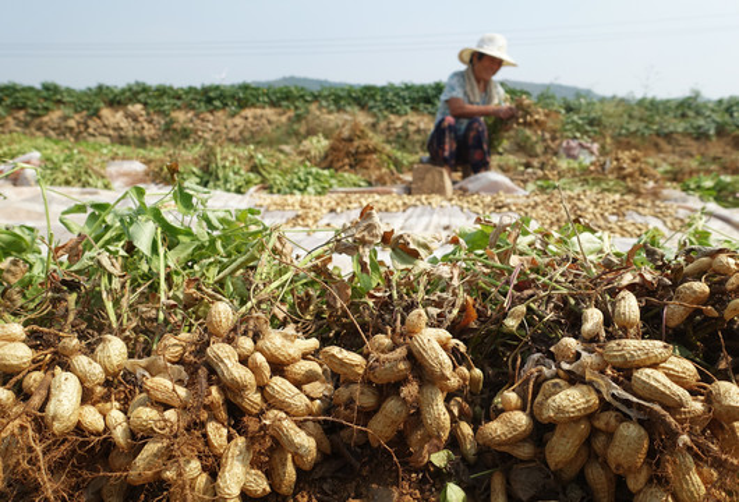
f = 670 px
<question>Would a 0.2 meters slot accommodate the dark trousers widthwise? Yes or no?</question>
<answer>No</answer>
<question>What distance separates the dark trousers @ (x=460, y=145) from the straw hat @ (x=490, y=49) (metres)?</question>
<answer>0.72</answer>
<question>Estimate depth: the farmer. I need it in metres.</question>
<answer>4.73</answer>
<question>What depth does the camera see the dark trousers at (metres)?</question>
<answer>4.97</answer>
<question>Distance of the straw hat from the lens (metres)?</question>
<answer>4.63</answer>
